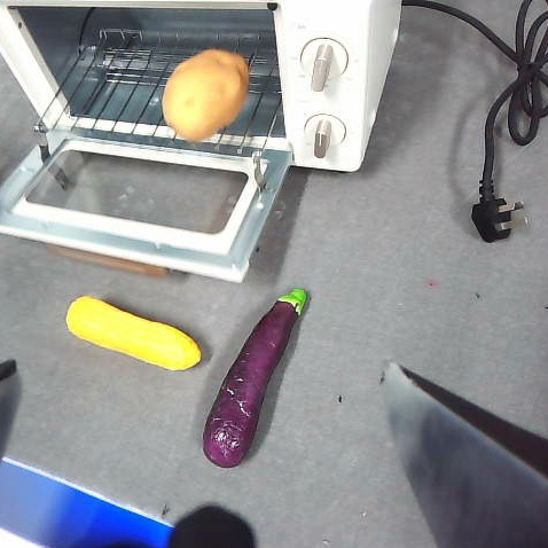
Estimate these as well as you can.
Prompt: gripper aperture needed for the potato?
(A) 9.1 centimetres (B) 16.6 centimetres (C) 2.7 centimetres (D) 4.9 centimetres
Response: A

